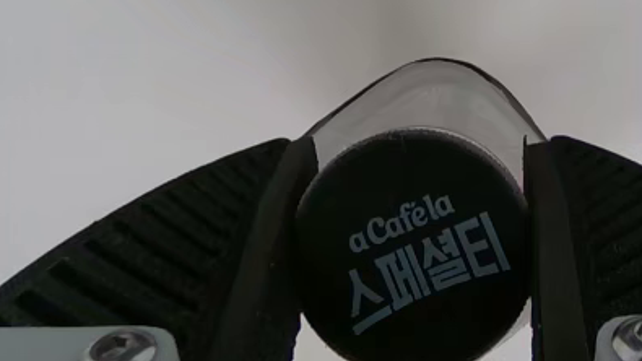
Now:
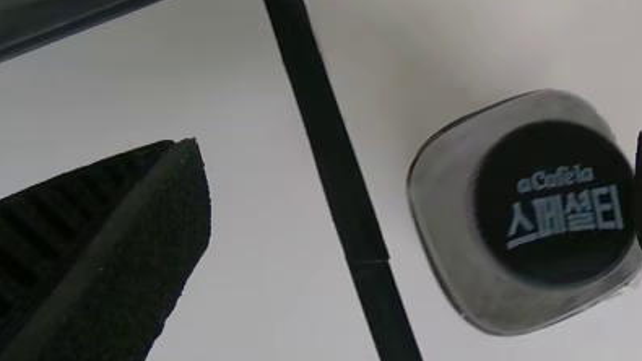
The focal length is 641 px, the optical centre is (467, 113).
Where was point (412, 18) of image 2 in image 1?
out of view
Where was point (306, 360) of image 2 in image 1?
hidden
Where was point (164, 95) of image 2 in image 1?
out of view
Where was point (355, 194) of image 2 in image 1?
out of view
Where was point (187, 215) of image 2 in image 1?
on the gripper
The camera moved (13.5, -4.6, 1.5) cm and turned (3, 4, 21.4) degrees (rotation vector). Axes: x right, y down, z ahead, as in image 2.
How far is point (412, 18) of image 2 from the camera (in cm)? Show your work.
Same point in image 1: out of view, so can't triangulate
Depth by eye ≈ 32.3 cm
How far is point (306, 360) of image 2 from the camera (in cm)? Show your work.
Same point in image 1: hidden, so can't triangulate
Depth by eye ≈ 29.2 cm
